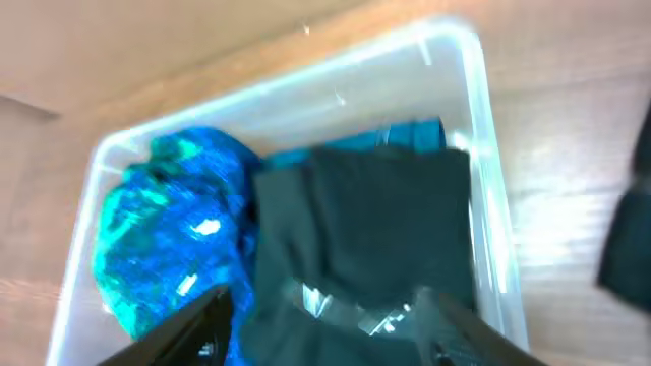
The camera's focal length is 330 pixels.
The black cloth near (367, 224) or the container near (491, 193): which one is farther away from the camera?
black cloth

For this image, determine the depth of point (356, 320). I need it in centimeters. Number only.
25.1

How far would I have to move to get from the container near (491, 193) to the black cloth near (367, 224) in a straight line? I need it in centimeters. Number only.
9.6

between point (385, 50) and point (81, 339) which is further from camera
point (81, 339)

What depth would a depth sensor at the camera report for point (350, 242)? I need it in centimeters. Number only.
24.6

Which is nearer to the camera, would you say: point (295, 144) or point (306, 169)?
point (306, 169)

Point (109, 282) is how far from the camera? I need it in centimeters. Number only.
30.2

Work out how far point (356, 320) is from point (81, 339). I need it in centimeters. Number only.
27.3

